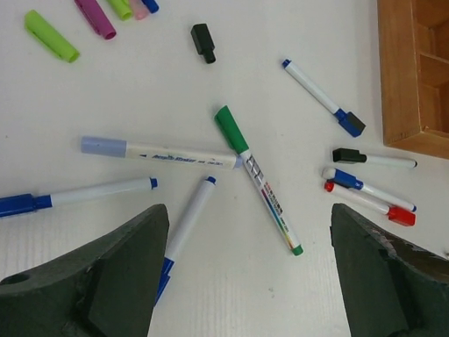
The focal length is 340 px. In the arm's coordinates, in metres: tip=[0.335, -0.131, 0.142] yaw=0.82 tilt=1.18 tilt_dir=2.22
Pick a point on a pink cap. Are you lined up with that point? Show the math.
Pink cap: at (137, 6)
Where the gripper would land if lowered vertically: (188, 234)
Error right in the picture ≈ -0.052 m
Error up in the picture ≈ 0.184 m
Picture right, in the arm's axes = (cos(yaw), sin(yaw)) = (cos(0.82), sin(0.82)) = (0.682, 0.731)
Picture up, in the arm's axes = (-sin(yaw), cos(yaw)) = (-0.731, 0.682)
Move = error right × picture right + error up × picture up = -0.052 × (0.682, 0.731) + 0.184 × (-0.731, 0.682) = (-0.170, 0.087) m
New position = tip + move = (0.335, -0.131) + (-0.170, 0.087) = (0.165, -0.044) m
Distance to move = √((-0.170)² + 0.087²) = 0.191 m
Lined up (within 0.02 m)? 0.191 ≥ 0.02, so no
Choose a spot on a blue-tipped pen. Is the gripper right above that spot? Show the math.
Blue-tipped pen: at (187, 225)
Where the gripper would land if lowered vertically: (188, 234)
Error right in the picture ≈ -0.001 m
Error up in the picture ≈ 0.006 m
Picture right, in the arm's axes = (cos(yaw), sin(yaw)) = (cos(0.82), sin(0.82)) = (0.682, 0.731)
Picture up, in the arm's axes = (-sin(yaw), cos(yaw)) = (-0.731, 0.682)
Move = error right × picture right + error up × picture up = -0.001 × (0.682, 0.731) + 0.006 × (-0.731, 0.682) = (-0.005, 0.003) m
New position = tip + move = (0.335, -0.131) + (-0.005, 0.003) = (0.330, -0.128) m
Distance to move = √((-0.005)² + 0.003²) = 0.006 m
Lined up (within 0.02 m)? 0.006 < 0.02, so yes
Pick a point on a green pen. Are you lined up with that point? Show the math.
Green pen: at (257, 182)
Where the gripper would land if lowered vertically: (188, 234)
Error right in the picture ≈ 0.056 m
Error up in the picture ≈ 0.044 m
Picture right, in the arm's axes = (cos(yaw), sin(yaw)) = (cos(0.82), sin(0.82)) = (0.682, 0.731)
Picture up, in the arm's axes = (-sin(yaw), cos(yaw)) = (-0.731, 0.682)
Move = error right × picture right + error up × picture up = 0.056 × (0.682, 0.731) + 0.044 × (-0.731, 0.682) = (0.006, 0.071) m
New position = tip + move = (0.335, -0.131) + (0.006, 0.071) = (0.341, -0.060) m
Distance to move = √(0.006² + 0.071²) = 0.071 m
Lined up (within 0.02 m)? 0.071 ≥ 0.02, so no
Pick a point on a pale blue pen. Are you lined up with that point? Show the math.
Pale blue pen: at (156, 153)
Where the gripper would land if lowered vertically: (188, 234)
Error right in the picture ≈ -0.028 m
Error up in the picture ≈ 0.058 m
Picture right, in the arm's axes = (cos(yaw), sin(yaw)) = (cos(0.82), sin(0.82)) = (0.682, 0.731)
Picture up, in the arm's axes = (-sin(yaw), cos(yaw)) = (-0.731, 0.682)
Move = error right × picture right + error up × picture up = -0.028 × (0.682, 0.731) + 0.058 × (-0.731, 0.682) = (-0.061, 0.019) m
New position = tip + move = (0.335, -0.131) + (-0.061, 0.019) = (0.274, -0.112) m
Distance to move = √((-0.061)² + 0.019²) = 0.064 m
Lined up (within 0.02 m)? 0.064 ≥ 0.02, so no
